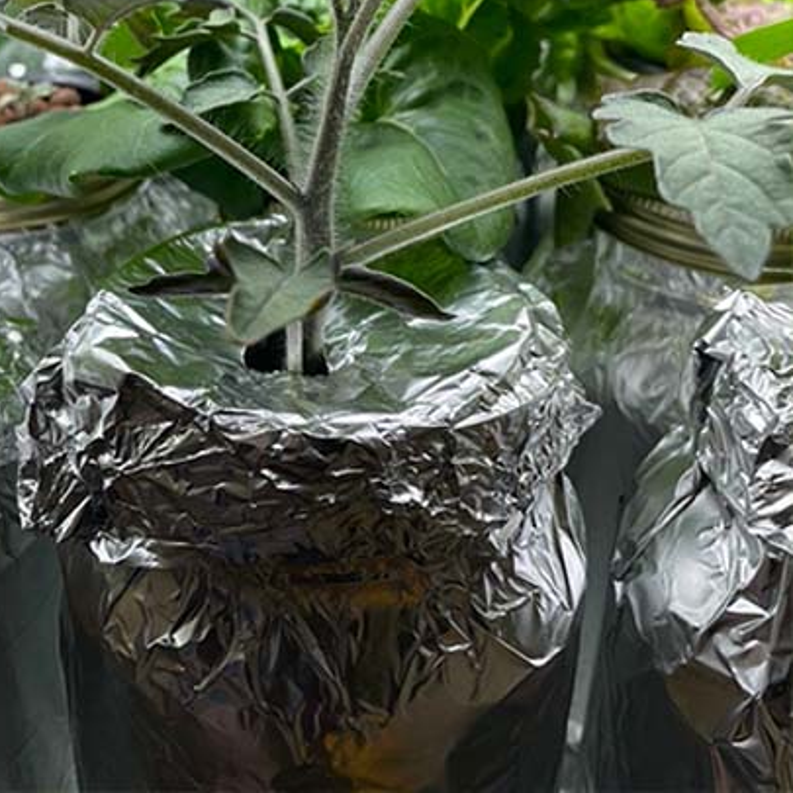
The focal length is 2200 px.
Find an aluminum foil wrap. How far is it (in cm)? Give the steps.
Pixel: (314, 543)
Opposite edges: (20, 496), (580, 586)
Size in pixels = sqrt((580 - 20)^2 + (586 - 496)^2) = 567 px
Physical size ≈ 11.6 cm
Depth = focal length * physical size / size in pixels = 2200 * 11.6 / 567 = 45.0 cm
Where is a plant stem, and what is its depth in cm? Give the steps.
Pixel: (490, 204)
Opposite edges: (341, 259), (643, 149)
Size in pixels = sqrt((643 - 341)^2 + (259 - 149)^2) = 321 px
Physical size ≈ 6.4 cm
Depth = focal length * physical size / size in pixels = 2200 * 6.4 / 321 = 43.9 cm
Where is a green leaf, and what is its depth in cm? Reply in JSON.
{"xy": [69, 149], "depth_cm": 50.6}
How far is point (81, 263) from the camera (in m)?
0.562
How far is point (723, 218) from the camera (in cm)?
38.3
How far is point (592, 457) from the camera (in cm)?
57.1
